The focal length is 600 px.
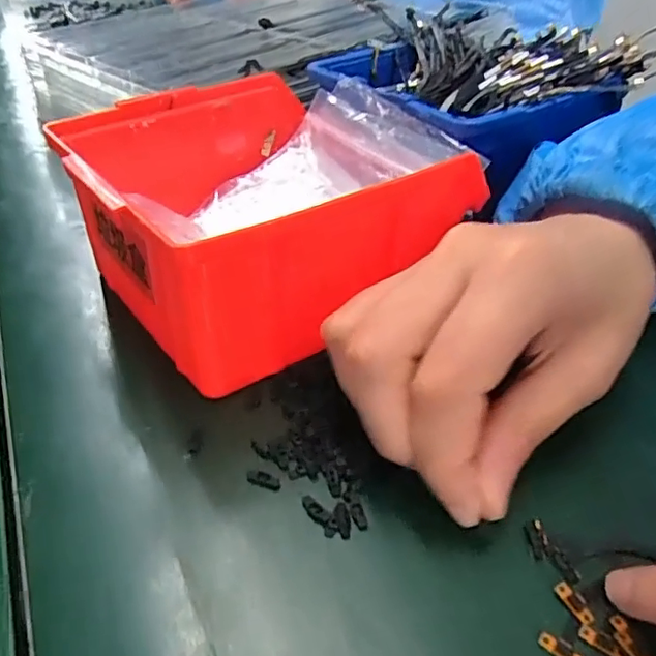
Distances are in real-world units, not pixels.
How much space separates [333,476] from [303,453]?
0.51 inches

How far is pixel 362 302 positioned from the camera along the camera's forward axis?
0.179m

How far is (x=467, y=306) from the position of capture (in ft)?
0.529

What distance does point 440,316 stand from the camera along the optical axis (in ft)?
0.533

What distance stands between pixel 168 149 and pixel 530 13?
1.456 feet

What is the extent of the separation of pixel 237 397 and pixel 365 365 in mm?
68

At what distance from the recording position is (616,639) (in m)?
0.146

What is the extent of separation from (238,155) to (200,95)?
0.113 ft

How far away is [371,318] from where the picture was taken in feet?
0.559

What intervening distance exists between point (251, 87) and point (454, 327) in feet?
0.605

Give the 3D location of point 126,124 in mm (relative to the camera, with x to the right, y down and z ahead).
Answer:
(-88, -87, 254)

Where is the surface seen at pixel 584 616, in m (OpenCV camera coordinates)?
(0.064, 0.073, 0.152)

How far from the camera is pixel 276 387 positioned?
213 millimetres

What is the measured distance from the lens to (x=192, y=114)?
0.894 feet

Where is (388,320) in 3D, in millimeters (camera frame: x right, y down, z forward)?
(16, -2, 165)

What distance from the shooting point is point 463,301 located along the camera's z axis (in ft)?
0.534

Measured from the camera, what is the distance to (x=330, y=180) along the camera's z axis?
0.918 feet
